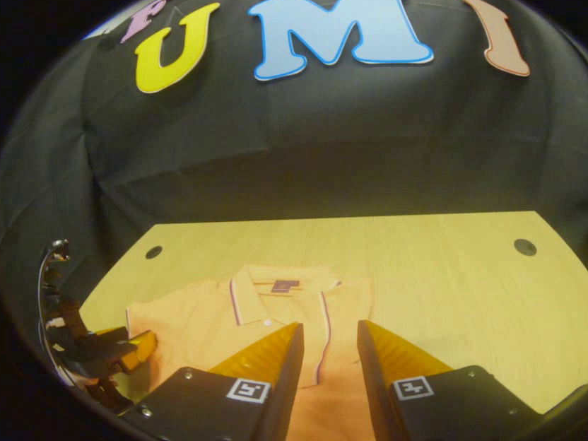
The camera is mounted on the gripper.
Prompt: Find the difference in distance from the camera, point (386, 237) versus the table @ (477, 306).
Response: 17.7 centimetres

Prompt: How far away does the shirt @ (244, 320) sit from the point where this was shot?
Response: 26.9 centimetres

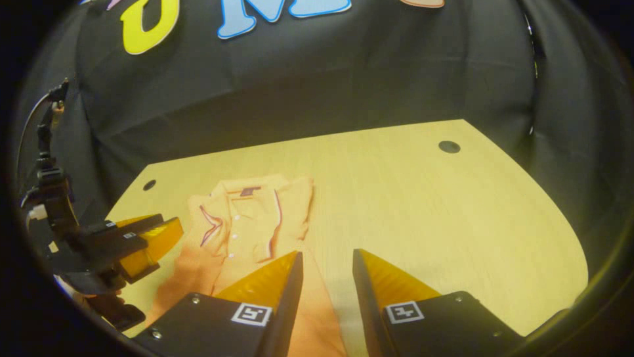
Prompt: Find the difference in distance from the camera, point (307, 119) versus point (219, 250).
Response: 24.8 centimetres

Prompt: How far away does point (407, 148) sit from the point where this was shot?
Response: 42.2 centimetres

